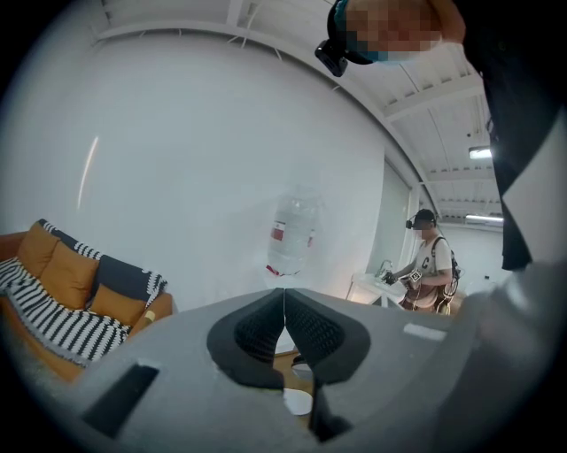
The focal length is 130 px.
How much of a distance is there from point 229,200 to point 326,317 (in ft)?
2.70

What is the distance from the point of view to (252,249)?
2.821ft

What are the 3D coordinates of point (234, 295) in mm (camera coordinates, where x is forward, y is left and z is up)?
(832, 341, -498)

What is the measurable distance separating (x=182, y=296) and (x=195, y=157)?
903 millimetres

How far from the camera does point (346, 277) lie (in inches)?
49.10

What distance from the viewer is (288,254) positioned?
0.70 meters

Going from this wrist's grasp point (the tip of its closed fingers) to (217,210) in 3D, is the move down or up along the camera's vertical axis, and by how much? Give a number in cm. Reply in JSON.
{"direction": "up", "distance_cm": 13.8}

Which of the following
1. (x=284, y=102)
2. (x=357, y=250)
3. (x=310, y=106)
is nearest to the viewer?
(x=284, y=102)

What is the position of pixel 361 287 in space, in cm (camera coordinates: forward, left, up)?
(116.7, -78.7, -64.6)

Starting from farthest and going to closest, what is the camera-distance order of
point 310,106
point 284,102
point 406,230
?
point 406,230, point 310,106, point 284,102

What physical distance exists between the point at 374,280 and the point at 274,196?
1.46 metres

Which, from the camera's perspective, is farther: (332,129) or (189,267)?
(332,129)

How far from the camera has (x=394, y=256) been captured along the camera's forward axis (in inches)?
81.16

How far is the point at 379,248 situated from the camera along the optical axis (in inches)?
68.66

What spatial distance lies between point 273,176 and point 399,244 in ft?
8.94

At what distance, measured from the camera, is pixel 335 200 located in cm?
110.3

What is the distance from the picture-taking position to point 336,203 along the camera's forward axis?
1.11 m

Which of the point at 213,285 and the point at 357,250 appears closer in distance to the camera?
the point at 213,285

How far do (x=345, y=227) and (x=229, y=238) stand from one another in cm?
98.6

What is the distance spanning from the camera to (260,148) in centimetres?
82.6

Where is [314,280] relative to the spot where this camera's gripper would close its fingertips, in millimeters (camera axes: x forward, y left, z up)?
(961, -248, -429)

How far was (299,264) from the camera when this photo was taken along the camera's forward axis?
74.6 cm

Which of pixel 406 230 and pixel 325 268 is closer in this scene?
pixel 325 268

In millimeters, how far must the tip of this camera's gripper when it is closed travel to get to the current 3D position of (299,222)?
603

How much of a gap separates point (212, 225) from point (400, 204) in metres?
2.93

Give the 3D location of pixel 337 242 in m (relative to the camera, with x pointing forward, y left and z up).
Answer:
(1.148, -0.486, -0.169)

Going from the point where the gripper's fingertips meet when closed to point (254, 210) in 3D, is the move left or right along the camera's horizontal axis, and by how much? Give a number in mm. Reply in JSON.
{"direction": "left", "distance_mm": 195}
